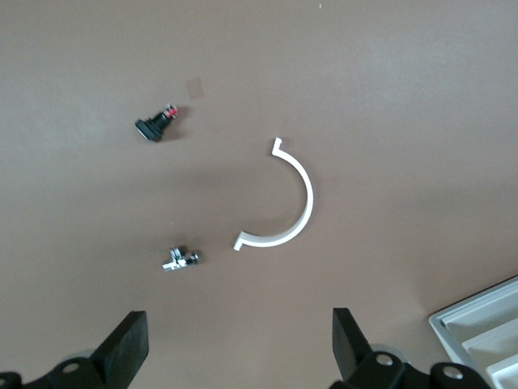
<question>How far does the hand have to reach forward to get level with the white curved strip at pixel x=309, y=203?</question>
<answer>About 331mm along the axis.</answer>
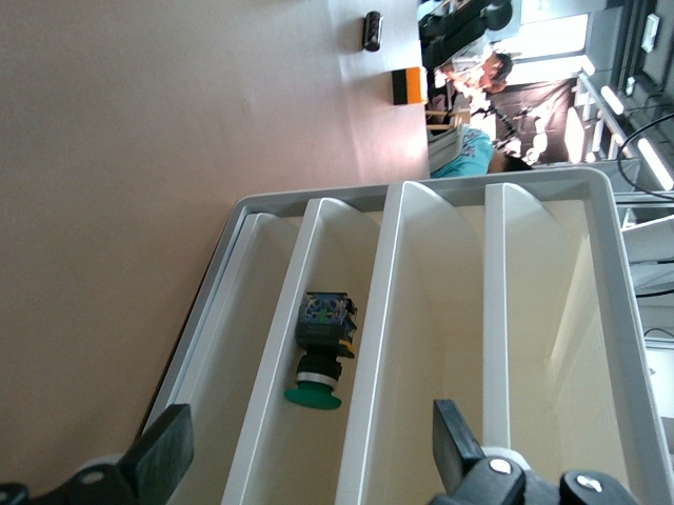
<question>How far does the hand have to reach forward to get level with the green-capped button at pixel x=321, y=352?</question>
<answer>About 122mm along the axis.</answer>
